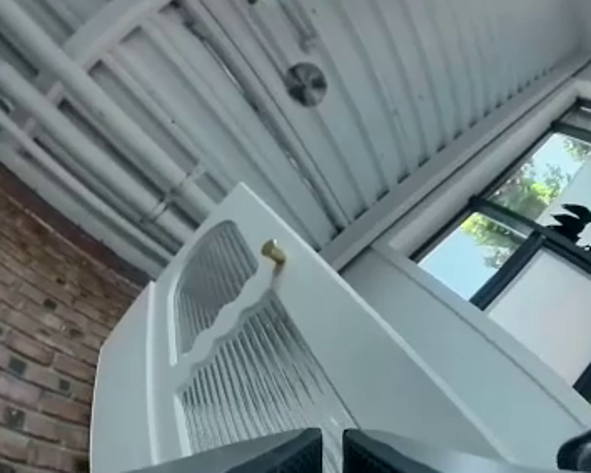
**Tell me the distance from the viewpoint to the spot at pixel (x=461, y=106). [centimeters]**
About 189.5 centimeters.

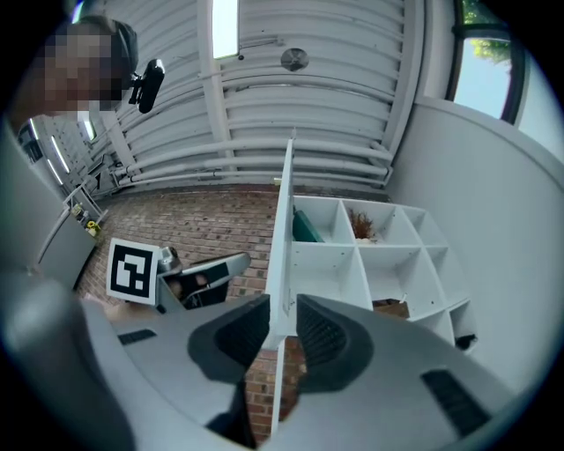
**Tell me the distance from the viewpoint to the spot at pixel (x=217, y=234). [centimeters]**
About 93.8 centimeters.

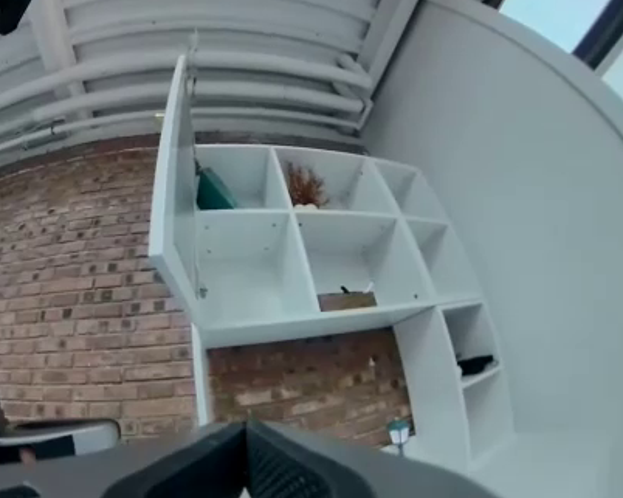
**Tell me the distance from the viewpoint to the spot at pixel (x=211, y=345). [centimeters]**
About 60.0 centimeters.

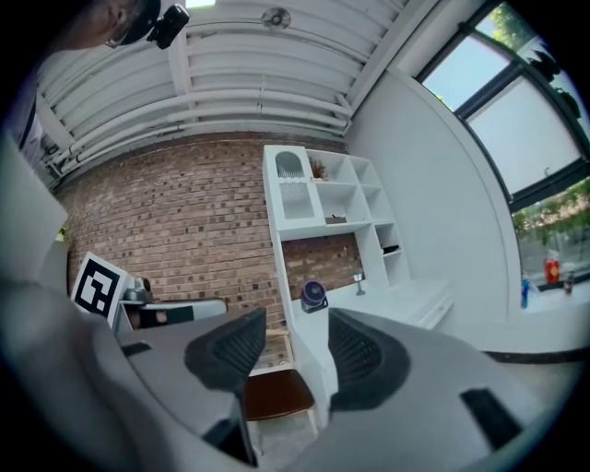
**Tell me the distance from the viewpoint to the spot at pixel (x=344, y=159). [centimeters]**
About 110.8 centimeters.

